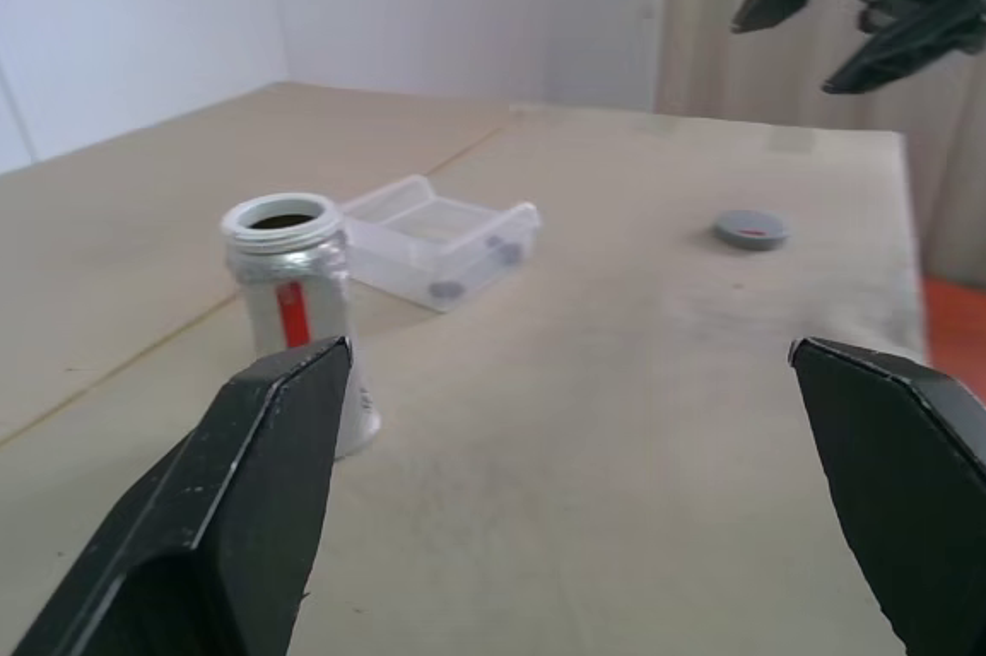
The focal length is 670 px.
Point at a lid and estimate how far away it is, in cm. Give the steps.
Location: (275, 224)
Edge pixels: (223, 232), (341, 213)
Size in pixels = √((341 - 223)² + (232 - 213)²) = 120 px
True size ≈ 4.4 cm
Distance = focal length × true size / size in pixels = 670 × 4.4 / 120 = 24.6 cm
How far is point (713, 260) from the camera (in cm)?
44.1
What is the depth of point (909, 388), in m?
0.075
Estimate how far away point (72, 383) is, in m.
0.333
